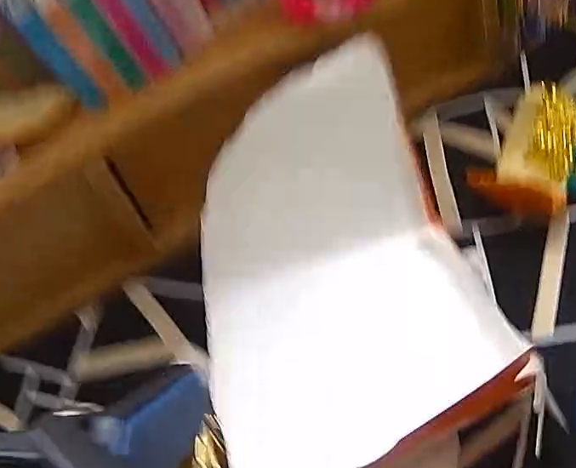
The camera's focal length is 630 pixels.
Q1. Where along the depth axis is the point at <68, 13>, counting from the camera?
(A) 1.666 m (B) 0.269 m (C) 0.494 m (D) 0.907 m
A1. B

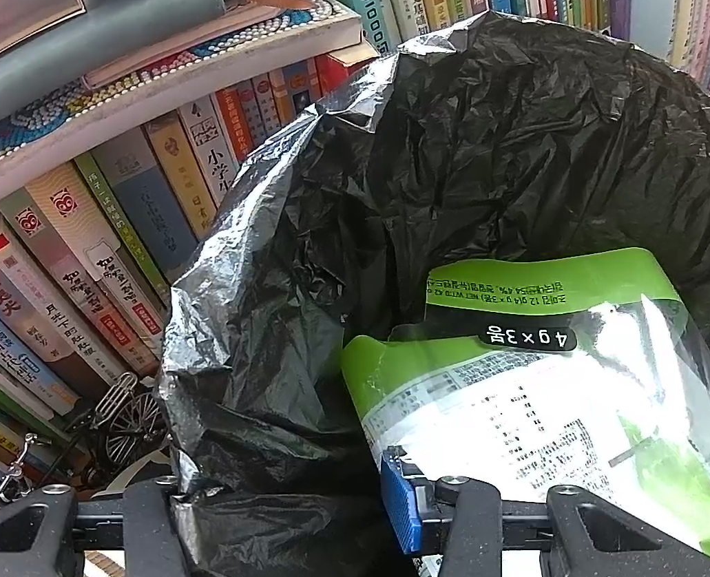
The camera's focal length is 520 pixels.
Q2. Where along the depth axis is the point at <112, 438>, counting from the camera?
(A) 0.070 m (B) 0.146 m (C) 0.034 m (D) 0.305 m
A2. D

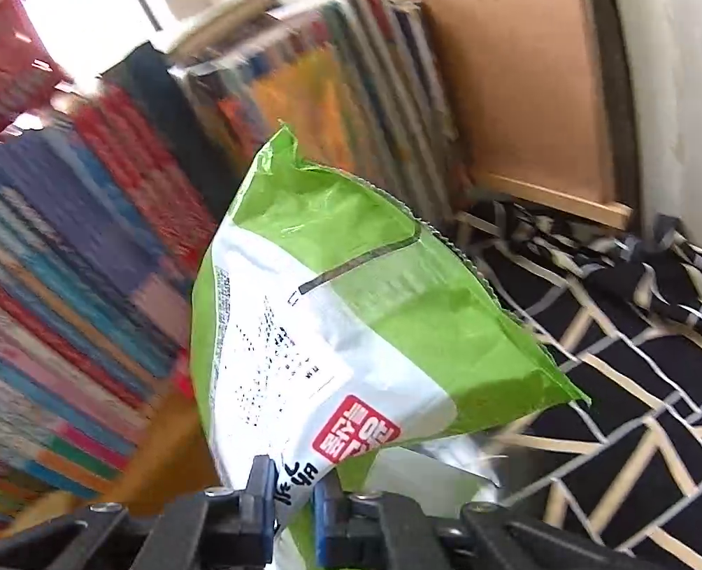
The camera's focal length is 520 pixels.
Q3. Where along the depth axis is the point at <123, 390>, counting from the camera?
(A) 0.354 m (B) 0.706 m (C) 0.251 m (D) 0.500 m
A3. A

